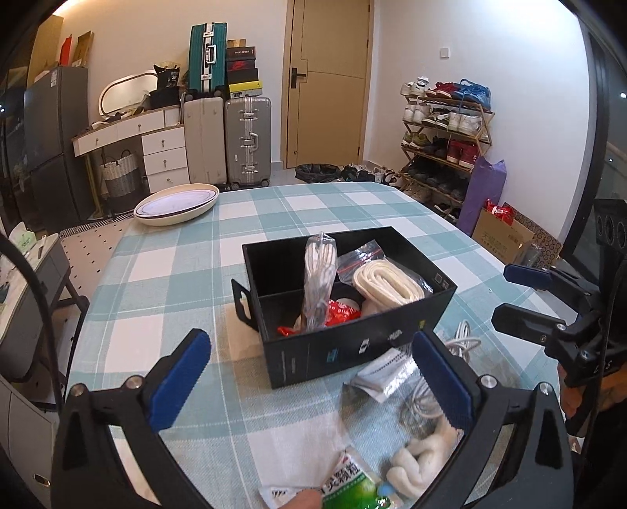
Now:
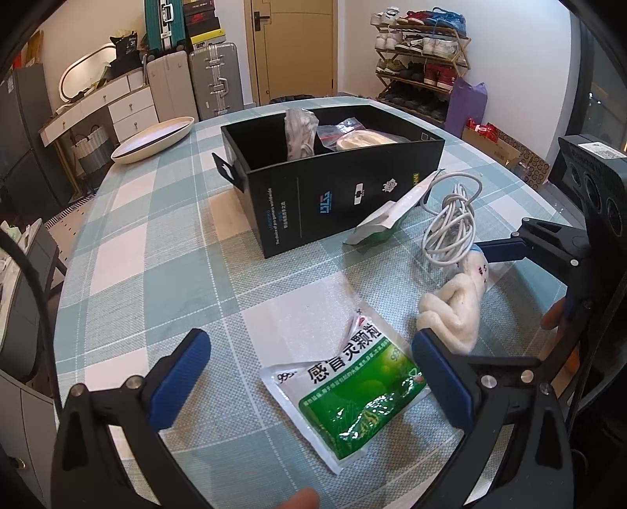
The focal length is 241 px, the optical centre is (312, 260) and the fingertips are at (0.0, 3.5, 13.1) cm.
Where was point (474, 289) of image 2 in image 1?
[443, 450]
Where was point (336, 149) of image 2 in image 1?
[352, 287]
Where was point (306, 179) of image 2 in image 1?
[317, 341]
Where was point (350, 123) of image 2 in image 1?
[370, 247]
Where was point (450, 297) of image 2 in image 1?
[420, 452]
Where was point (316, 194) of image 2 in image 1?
[325, 350]
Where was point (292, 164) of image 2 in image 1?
[306, 335]
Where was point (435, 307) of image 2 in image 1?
[405, 464]
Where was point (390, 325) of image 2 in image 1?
[368, 464]
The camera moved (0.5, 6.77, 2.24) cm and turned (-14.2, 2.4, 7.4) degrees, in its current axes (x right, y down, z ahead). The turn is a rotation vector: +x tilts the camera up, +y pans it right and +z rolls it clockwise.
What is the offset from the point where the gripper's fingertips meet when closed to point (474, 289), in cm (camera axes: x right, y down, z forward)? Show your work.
Same point in image 1: (443, 450)
Lens distortion: too large to triangulate
Depth ≈ 12.1 cm
Right of the camera ≈ 9.8 cm
Down from the camera ≈ 1.8 cm
From the fingertips = (right, down, depth) − fingertips = (9.8, 1.8, 12.1) − (0.0, 3.5, 13.1) = (9.8, -1.7, -1.0) cm
Between the fingers? no
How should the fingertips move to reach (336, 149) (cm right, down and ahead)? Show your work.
Same point in image 1: (352, 287)
Lens distortion: too large to triangulate
Depth ≈ 21.8 cm
Right of the camera ≈ 2.3 cm
Down from the camera ≈ -10.9 cm
From the fingertips = (right, down, depth) − fingertips = (2.3, -10.9, 21.8) − (0.0, 3.5, 13.1) = (2.3, -14.4, 8.7) cm
Between the fingers? no
